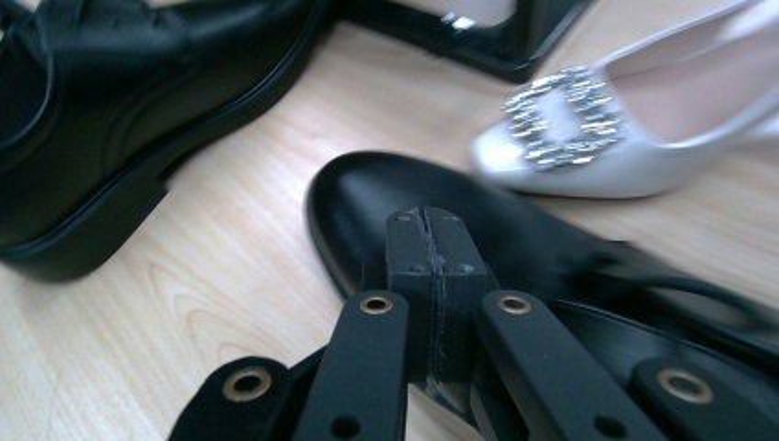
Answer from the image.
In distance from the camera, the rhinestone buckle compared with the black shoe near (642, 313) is farther.
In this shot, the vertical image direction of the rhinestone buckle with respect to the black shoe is up.
